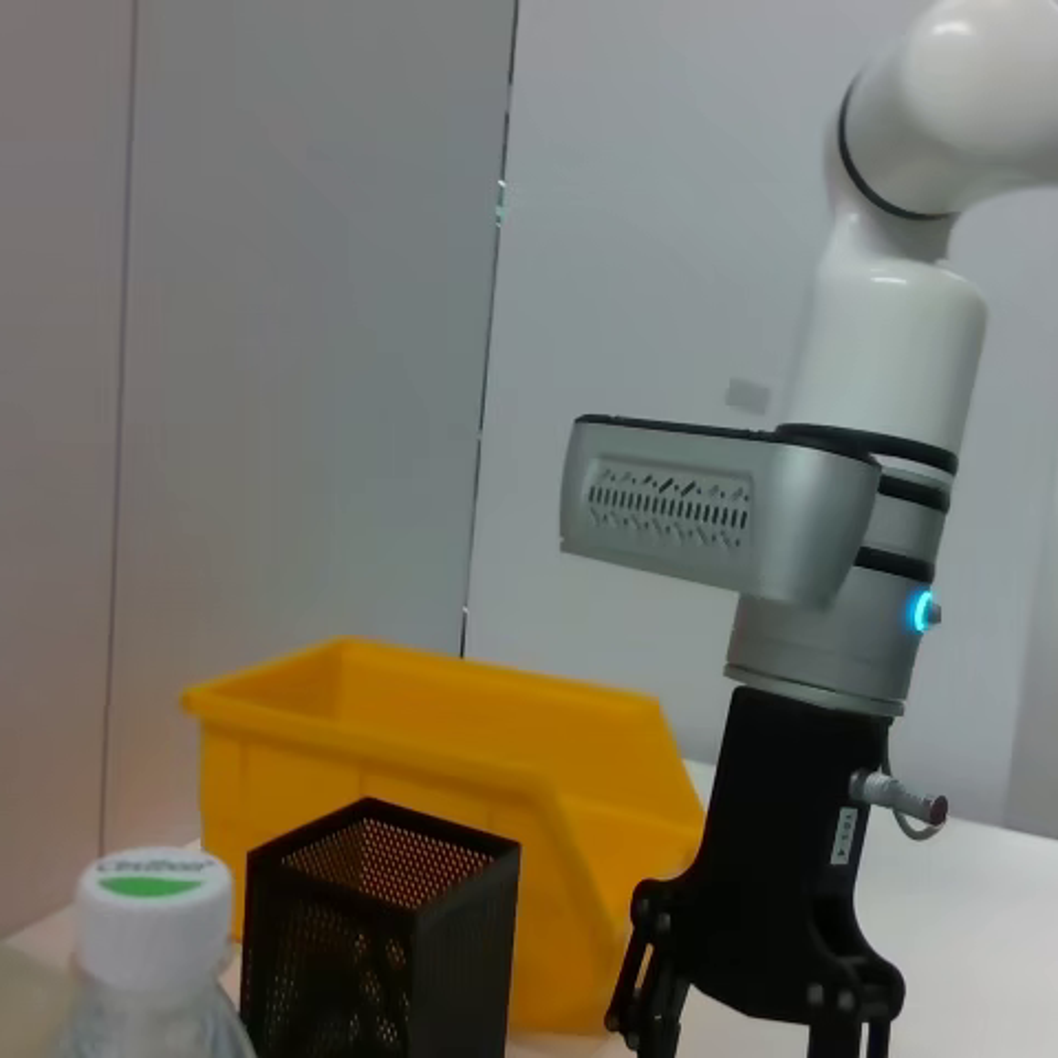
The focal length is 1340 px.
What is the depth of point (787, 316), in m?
0.921
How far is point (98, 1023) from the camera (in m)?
0.271
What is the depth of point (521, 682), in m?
0.675
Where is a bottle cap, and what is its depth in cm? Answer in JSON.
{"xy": [153, 904], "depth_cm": 26.7}
